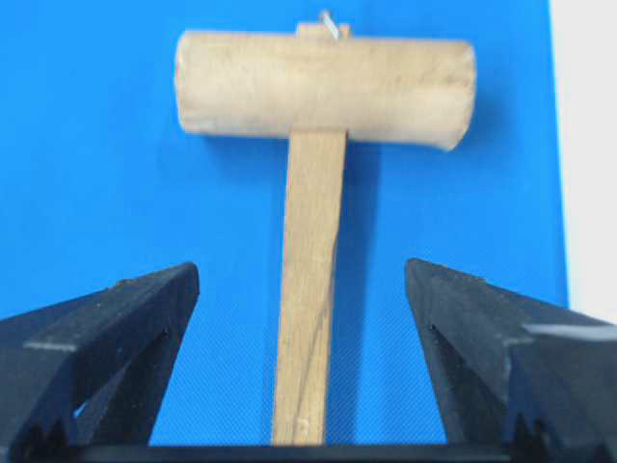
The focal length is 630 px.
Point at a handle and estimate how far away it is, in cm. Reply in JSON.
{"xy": [308, 318], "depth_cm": 22.8}
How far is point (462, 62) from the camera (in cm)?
23.7
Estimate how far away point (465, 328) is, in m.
0.108
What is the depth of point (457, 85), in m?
0.235
